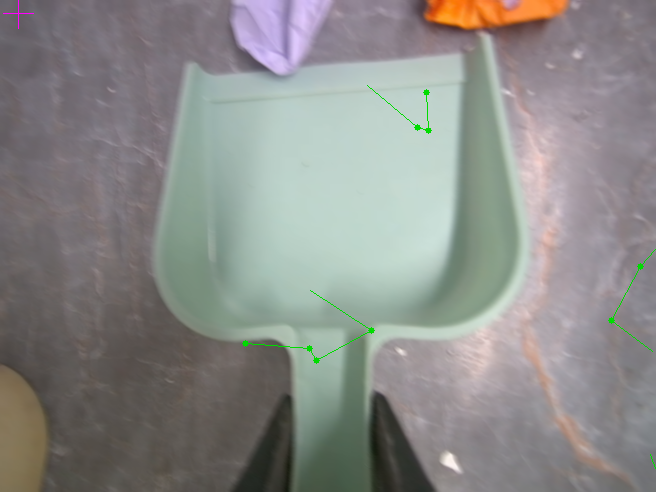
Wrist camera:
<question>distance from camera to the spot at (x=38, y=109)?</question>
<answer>6.5 inches</answer>
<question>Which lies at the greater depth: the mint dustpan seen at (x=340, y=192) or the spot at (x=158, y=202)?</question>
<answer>the spot at (x=158, y=202)</answer>
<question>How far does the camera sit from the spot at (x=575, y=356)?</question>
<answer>5.0 inches</answer>
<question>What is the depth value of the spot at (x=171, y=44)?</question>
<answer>6.1 inches</answer>
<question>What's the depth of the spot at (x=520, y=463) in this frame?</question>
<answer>5.1 inches</answer>
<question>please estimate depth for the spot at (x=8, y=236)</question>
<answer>6.5 inches</answer>
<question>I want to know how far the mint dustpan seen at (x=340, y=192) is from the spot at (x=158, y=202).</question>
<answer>4.0 inches</answer>
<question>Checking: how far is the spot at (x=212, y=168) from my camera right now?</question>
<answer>5.5 inches</answer>
